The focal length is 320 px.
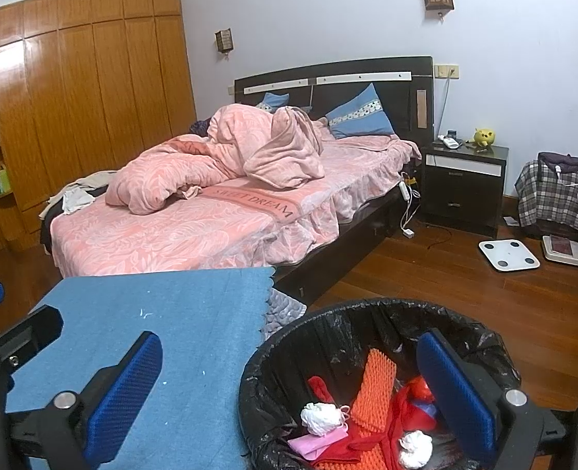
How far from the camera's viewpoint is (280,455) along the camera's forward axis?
0.250m

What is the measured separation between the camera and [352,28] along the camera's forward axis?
1.947 metres

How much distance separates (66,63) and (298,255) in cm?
306.0

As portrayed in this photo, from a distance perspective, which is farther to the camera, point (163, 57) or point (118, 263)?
point (163, 57)

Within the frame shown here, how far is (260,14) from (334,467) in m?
3.138

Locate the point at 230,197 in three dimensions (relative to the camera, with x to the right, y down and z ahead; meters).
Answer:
(-0.232, -0.147, 1.239)

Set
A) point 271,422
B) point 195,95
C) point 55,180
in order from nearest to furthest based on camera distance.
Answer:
point 271,422, point 55,180, point 195,95

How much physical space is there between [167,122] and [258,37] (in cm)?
148.5

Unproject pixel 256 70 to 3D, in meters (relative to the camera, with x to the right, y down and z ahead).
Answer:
(-0.305, -1.555, 2.715)

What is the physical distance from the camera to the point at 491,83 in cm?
150.0

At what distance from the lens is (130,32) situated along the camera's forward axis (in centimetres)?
263.9

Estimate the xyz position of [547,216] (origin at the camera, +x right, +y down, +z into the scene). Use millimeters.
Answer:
(1446, -112, 1341)

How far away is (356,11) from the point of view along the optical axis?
6.109 ft

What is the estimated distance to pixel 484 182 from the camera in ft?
4.819

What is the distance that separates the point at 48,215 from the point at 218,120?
1.134 metres

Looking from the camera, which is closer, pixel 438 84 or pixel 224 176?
pixel 224 176

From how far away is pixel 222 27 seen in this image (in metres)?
2.761

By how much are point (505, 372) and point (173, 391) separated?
428mm

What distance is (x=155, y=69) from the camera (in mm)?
3037

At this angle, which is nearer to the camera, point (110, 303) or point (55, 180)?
point (110, 303)

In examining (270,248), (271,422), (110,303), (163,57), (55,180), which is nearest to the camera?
(271,422)

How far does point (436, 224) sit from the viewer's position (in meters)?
1.777

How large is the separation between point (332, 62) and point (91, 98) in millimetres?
2368
